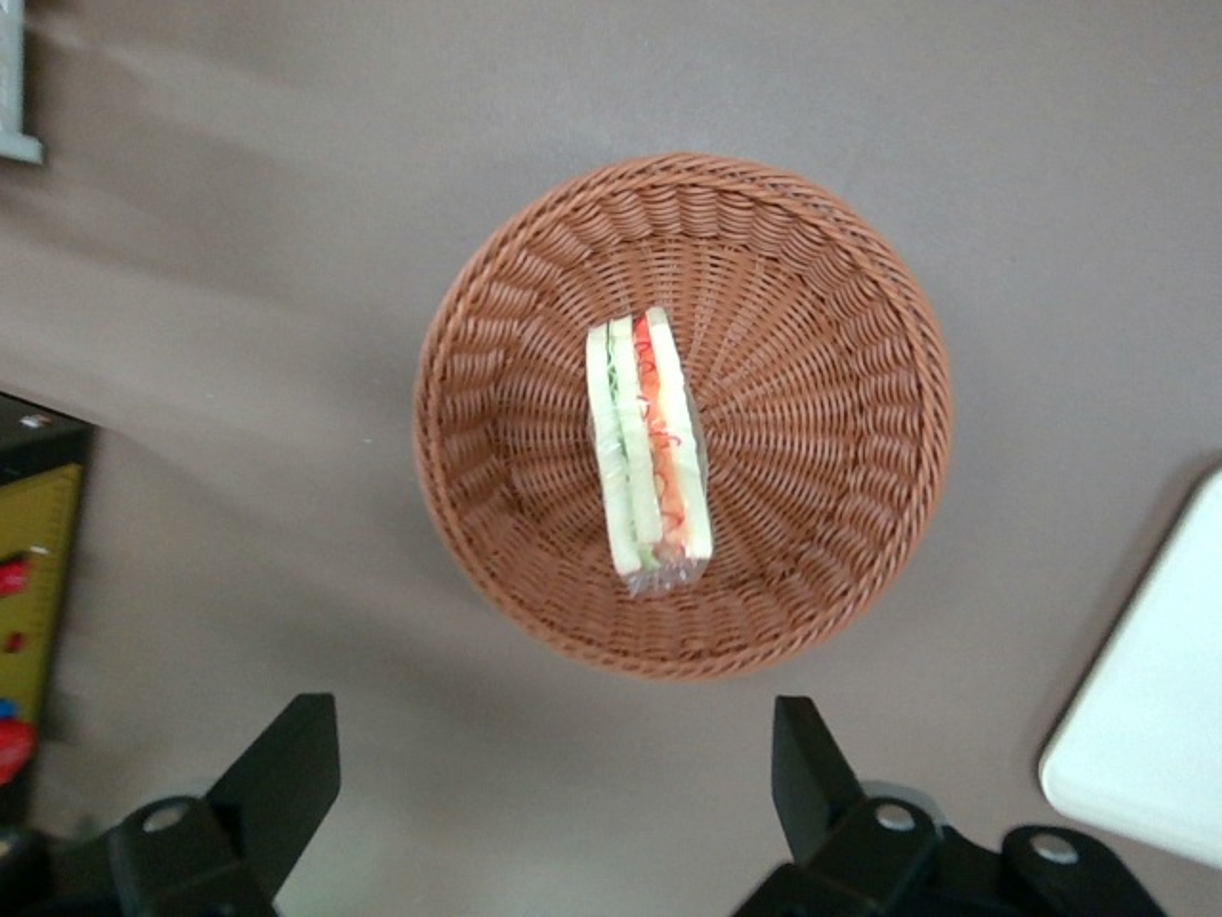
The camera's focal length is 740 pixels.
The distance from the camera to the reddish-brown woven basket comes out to 433 mm.
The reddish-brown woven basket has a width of 291 mm.
